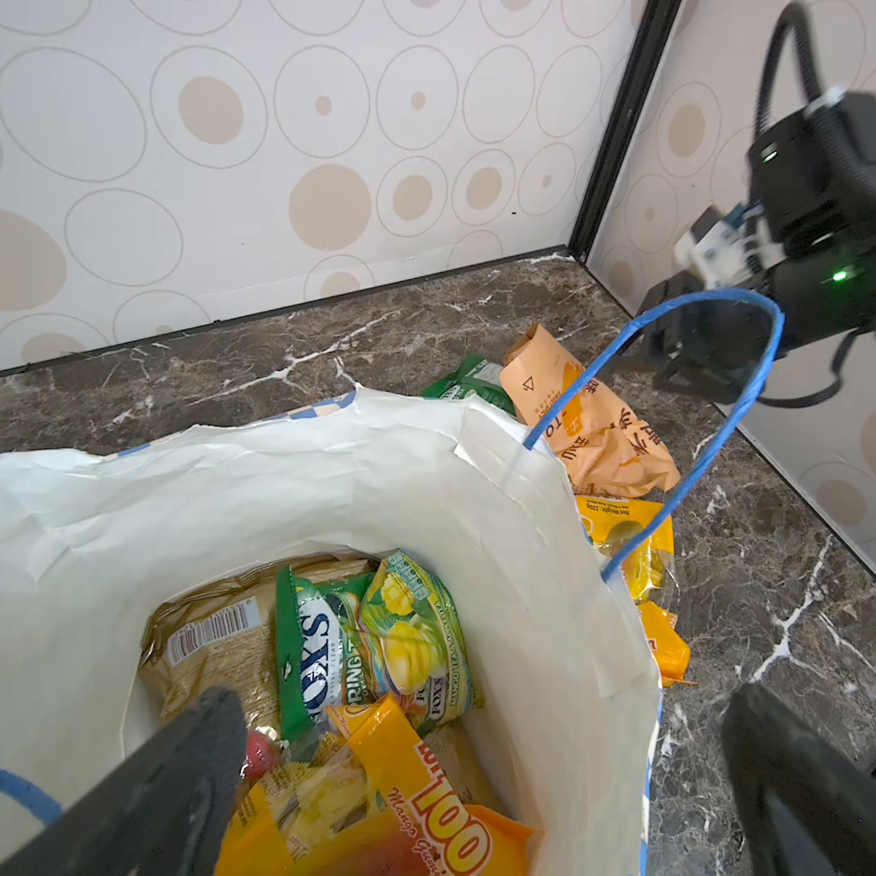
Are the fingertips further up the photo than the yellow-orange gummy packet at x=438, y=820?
Yes

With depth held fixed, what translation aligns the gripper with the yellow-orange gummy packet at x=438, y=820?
2.2 centimetres left, 21.7 centimetres down

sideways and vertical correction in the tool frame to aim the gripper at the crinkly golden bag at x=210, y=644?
18.1 centimetres left, 18.0 centimetres down

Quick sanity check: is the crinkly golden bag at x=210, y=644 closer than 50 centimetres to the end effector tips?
Yes

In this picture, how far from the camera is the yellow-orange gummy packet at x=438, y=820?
Around 27.7 centimetres

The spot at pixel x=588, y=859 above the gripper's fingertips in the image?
No

